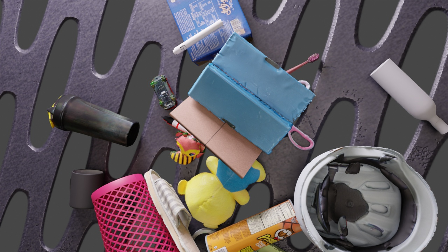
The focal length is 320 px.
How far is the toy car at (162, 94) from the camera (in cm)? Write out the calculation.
Opposite edges: (156, 75), (171, 109)
Actual size across the line of sight ≈ 9.2 cm
Size in the image = sqrt((171 - 156)^2 + (109 - 75)^2) = 37 px
Distance from the camera = focal length * actual size / size in the image = 320 * 9.2 / 37 = 79.6 cm
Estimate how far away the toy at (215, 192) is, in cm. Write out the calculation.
Opposite edges: (192, 216), (258, 161)
Actual size across the line of sight ≈ 20.4 cm
Size in the image = sqrt((258 - 192)^2 + (216 - 161)^2) = 86 px
Distance from the camera = focal length * actual size / size in the image = 320 * 20.4 / 86 = 75.9 cm
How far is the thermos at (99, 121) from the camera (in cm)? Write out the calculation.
Opposite edges: (47, 108), (137, 135)
Actual size across the line of sight ≈ 23.9 cm
Size in the image = sqrt((137 - 47)^2 + (135 - 108)^2) = 94 px
Distance from the camera = focal length * actual size / size in the image = 320 * 23.9 / 94 = 81.4 cm
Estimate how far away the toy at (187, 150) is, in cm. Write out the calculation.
Opposite edges: (175, 139), (205, 147)
Actual size across the line of sight ≈ 7.6 cm
Size in the image = sqrt((205 - 175)^2 + (147 - 139)^2) = 31 px
Distance from the camera = focal length * actual size / size in the image = 320 * 7.6 / 31 = 78.5 cm
